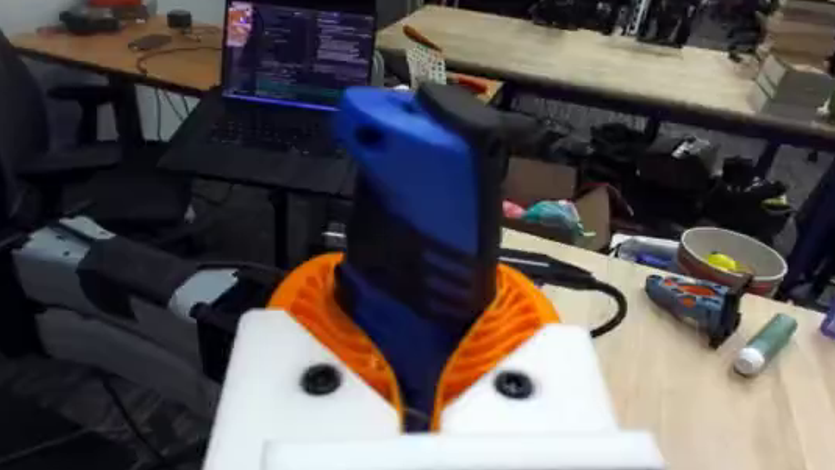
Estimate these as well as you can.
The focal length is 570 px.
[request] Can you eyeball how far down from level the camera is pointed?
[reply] 30 degrees
